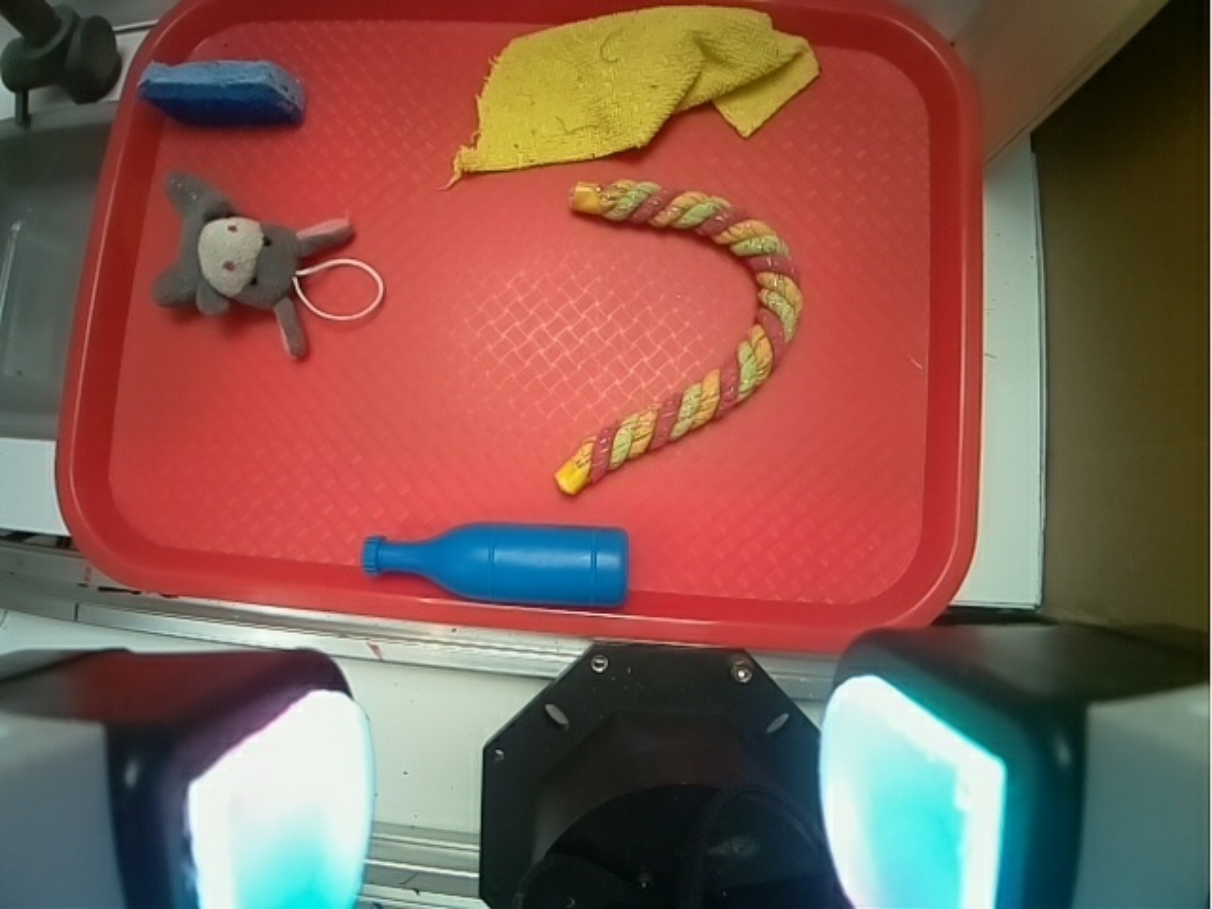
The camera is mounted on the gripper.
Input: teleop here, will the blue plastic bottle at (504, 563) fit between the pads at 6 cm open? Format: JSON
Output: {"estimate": true}
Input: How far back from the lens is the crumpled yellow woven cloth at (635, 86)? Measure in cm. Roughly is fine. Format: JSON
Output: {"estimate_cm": 27}
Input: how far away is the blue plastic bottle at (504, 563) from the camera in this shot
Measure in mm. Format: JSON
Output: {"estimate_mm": 253}
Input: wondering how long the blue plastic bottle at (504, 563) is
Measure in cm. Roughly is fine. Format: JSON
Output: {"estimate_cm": 11}
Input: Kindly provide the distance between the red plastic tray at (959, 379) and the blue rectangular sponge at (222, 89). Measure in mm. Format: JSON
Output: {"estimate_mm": 362}
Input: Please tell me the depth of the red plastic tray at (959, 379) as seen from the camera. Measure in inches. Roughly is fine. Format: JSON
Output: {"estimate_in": 10}
